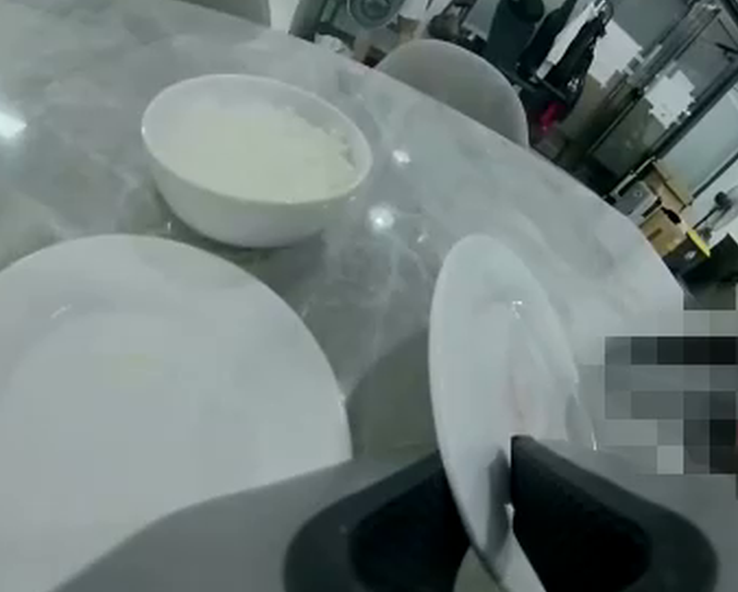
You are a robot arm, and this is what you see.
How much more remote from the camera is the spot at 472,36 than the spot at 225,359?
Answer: The spot at 472,36 is farther by 6.7 feet.
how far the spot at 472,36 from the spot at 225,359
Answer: The distance is about 10.2 feet.
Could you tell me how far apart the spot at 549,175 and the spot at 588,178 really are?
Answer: Straight line: 11.4 feet.
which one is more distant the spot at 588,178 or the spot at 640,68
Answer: the spot at 588,178
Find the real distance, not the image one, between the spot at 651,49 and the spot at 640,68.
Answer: About 0.7 feet, straight-line.
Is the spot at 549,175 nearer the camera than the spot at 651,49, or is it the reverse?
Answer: The nearer one is the spot at 549,175.
